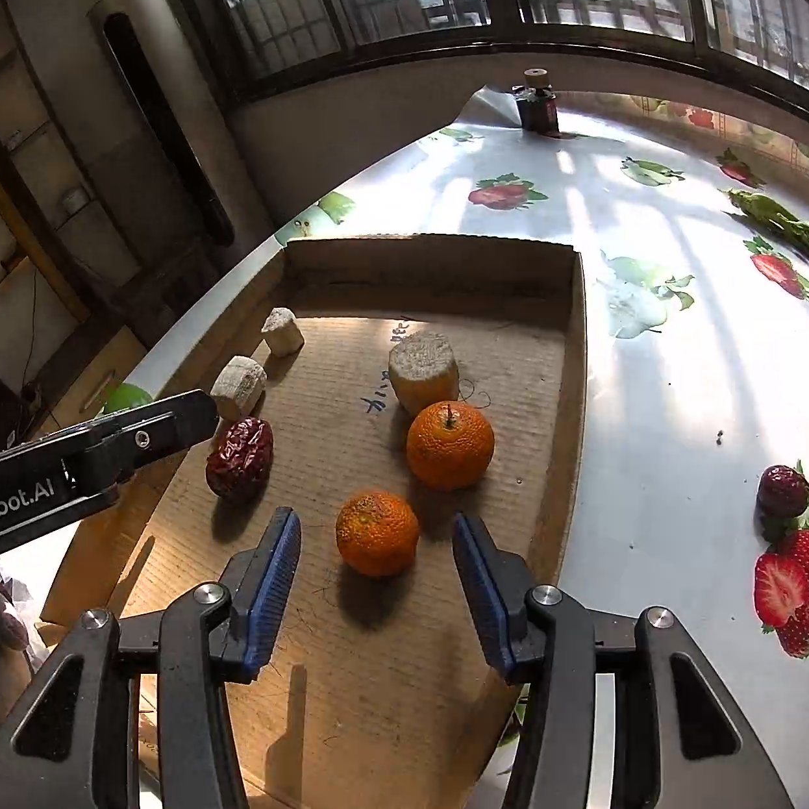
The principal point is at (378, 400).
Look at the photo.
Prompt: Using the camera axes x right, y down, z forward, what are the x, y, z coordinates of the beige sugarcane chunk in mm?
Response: [20, -17, 164]

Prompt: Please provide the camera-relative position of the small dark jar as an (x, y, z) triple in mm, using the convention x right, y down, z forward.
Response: [220, -412, 381]

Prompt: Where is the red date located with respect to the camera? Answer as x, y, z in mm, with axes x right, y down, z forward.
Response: [-61, 21, 174]

